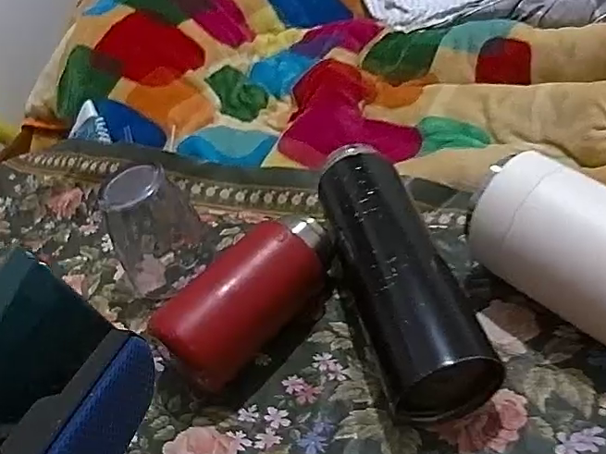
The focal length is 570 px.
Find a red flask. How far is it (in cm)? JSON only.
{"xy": [232, 303], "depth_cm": 31.4}
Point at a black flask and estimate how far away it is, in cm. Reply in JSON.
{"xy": [403, 294], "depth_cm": 30.2}
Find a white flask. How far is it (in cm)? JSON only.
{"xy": [584, 262], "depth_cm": 30.0}
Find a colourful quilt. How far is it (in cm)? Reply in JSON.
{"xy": [408, 67], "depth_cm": 81.8}
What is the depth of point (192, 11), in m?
0.87
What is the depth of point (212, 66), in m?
0.83
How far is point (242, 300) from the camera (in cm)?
31.7
